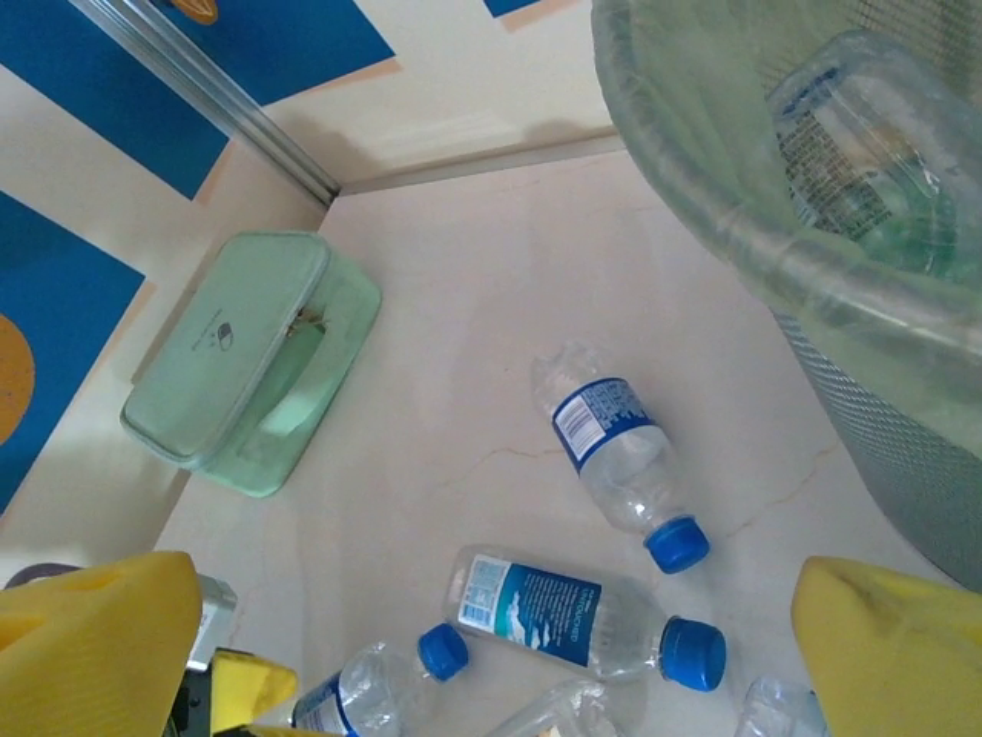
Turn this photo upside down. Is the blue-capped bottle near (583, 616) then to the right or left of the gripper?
left
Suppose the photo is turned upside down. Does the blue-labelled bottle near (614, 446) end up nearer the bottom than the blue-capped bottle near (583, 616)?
yes
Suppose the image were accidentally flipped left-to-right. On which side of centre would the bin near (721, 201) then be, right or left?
left
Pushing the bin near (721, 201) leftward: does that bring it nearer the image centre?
yes
